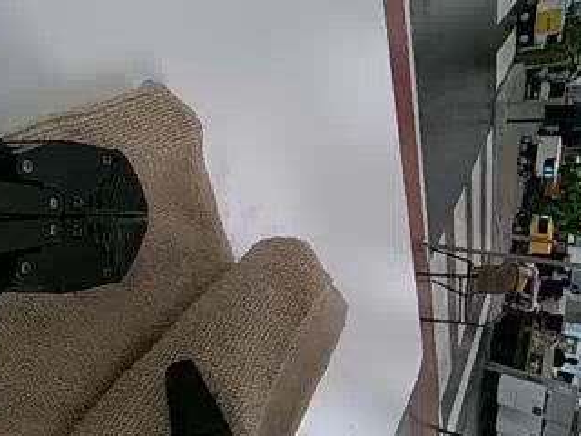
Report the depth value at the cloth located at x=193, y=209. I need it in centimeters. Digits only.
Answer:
22.7
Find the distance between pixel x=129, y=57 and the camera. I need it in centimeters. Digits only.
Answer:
20.1
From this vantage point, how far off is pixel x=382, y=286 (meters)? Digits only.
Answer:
0.533
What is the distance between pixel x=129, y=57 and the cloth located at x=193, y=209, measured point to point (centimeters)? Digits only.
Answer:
8.8
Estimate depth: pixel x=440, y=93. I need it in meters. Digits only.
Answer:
3.653
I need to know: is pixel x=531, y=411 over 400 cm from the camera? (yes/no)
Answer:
Yes.
